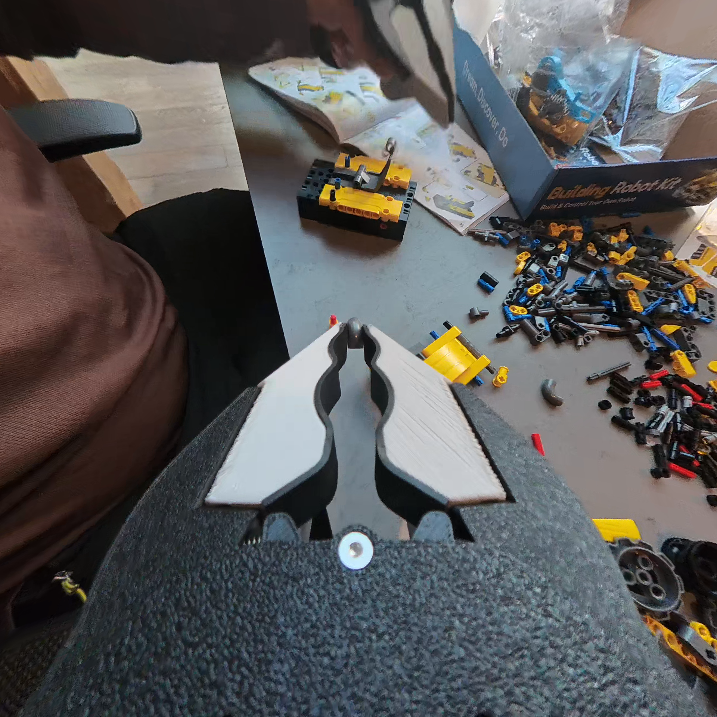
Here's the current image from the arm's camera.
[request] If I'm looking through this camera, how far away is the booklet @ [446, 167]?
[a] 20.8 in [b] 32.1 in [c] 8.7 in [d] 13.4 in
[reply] [d] 13.4 in
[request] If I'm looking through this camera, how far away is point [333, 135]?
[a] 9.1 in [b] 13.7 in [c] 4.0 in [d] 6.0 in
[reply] [b] 13.7 in
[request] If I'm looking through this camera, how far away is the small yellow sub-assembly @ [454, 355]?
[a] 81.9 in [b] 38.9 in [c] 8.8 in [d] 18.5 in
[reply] [c] 8.8 in
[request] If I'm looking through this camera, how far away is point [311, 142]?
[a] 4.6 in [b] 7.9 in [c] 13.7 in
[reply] [c] 13.7 in
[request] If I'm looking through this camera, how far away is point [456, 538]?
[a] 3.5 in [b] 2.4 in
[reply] [b] 2.4 in
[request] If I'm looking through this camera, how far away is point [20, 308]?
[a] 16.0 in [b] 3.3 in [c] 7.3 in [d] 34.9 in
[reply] [c] 7.3 in
